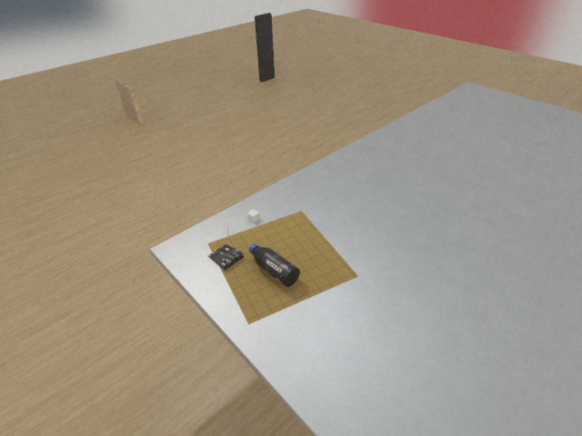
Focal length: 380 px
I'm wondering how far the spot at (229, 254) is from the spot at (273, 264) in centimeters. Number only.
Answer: 15.8
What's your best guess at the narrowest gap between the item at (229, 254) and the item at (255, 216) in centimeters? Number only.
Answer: 12.3
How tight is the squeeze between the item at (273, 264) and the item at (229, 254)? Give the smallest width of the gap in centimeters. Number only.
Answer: 1.9
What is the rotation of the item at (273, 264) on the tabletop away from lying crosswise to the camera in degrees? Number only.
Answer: 45
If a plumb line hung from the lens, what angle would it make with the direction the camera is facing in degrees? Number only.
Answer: 50
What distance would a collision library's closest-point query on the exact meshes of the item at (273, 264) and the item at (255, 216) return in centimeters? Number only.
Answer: 13.4
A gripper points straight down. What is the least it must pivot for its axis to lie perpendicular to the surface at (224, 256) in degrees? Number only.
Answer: 13
